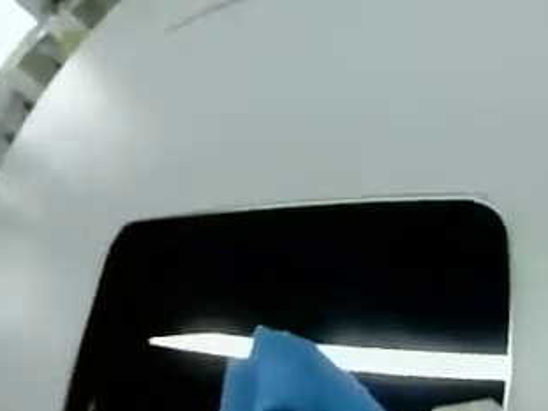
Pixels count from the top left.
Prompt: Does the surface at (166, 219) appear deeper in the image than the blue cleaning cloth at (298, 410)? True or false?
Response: True

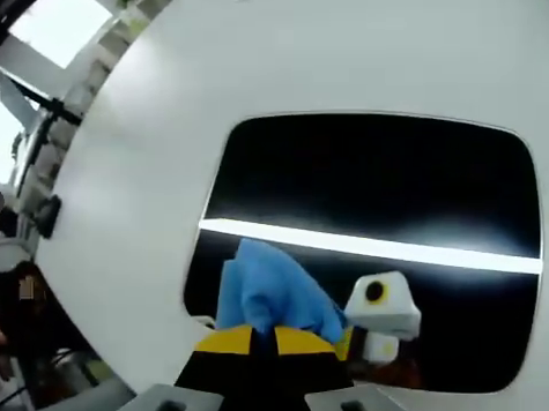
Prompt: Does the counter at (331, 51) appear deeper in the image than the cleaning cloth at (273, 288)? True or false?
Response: True

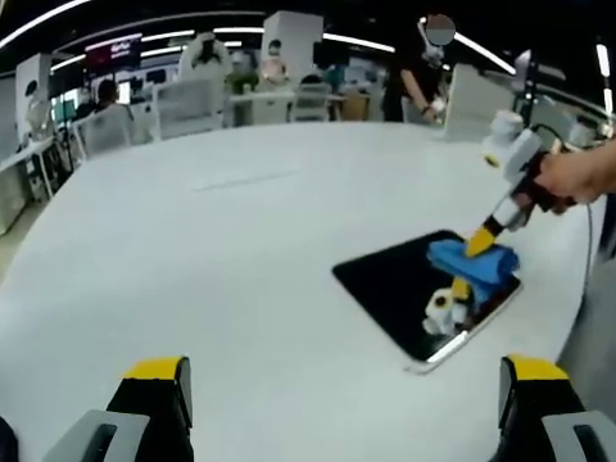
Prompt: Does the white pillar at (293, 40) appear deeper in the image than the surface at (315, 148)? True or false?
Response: True

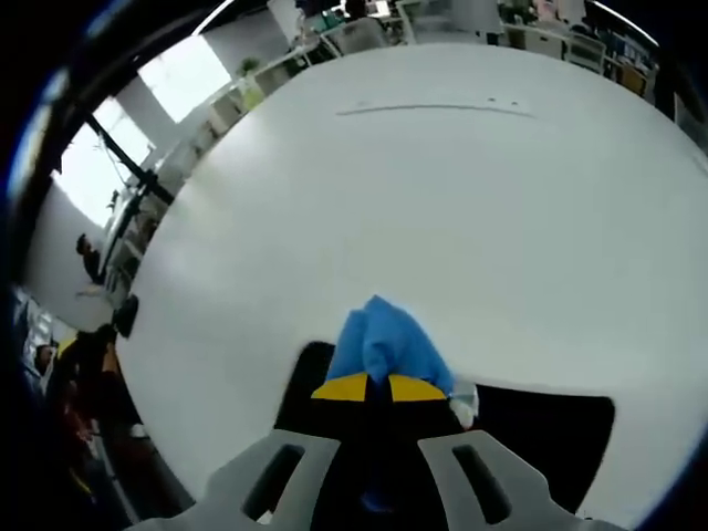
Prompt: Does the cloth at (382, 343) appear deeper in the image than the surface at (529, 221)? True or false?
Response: False

